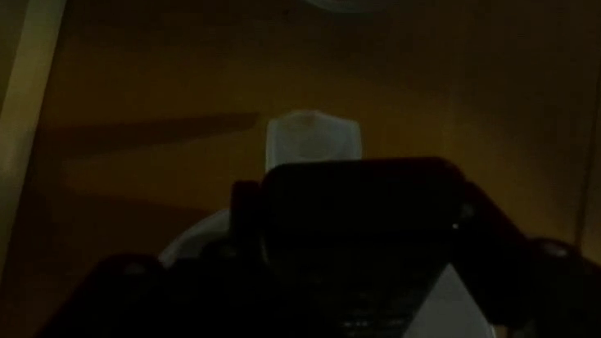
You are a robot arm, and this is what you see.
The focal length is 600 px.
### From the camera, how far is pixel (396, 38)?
Around 35.0 cm.

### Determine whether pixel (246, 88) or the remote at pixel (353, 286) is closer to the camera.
The remote at pixel (353, 286).

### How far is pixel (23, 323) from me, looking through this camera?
Around 33.6 cm.

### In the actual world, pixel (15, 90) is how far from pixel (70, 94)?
Around 3.9 cm.

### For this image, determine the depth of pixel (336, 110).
Around 34.6 cm.

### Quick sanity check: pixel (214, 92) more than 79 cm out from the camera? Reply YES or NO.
NO.

